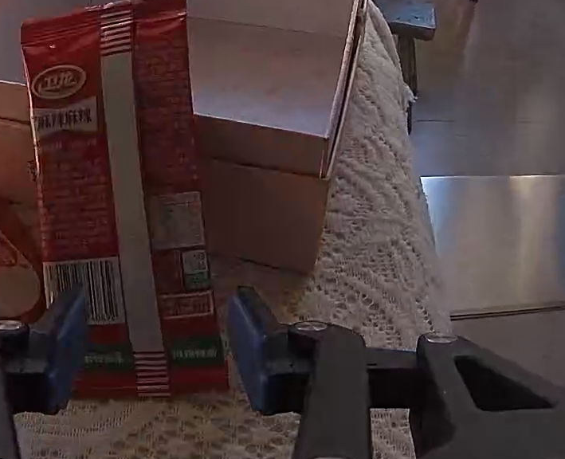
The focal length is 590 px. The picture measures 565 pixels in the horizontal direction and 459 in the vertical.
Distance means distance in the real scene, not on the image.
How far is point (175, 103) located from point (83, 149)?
3.5cm

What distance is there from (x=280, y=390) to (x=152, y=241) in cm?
10.9

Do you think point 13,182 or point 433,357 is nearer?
point 433,357

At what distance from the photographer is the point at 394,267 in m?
0.250

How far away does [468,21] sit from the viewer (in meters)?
1.574

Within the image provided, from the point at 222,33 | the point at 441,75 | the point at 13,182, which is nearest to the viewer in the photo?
the point at 13,182

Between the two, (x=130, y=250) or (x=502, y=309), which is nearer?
(x=130, y=250)

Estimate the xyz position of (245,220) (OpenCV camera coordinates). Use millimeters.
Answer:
(-14, -4, 227)

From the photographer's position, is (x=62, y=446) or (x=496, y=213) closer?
(x=62, y=446)

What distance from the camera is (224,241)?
0.238m

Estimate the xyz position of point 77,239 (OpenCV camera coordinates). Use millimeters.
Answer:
(-68, 4, 191)

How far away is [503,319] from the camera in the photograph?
0.884m

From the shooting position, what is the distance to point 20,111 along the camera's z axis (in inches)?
8.45

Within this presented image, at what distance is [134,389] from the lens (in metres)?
0.196

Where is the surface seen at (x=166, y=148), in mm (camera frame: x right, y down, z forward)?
(-38, -26, 191)

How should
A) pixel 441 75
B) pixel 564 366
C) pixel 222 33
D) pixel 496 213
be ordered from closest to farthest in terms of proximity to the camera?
pixel 222 33, pixel 564 366, pixel 496 213, pixel 441 75

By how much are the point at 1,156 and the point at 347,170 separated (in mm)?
162

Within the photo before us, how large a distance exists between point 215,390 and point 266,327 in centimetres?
10.5

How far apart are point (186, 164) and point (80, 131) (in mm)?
38

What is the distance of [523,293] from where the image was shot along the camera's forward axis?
3.038 feet

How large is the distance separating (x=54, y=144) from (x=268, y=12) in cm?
22.0

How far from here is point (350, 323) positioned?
8.97 inches

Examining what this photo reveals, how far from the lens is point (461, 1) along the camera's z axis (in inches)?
65.29
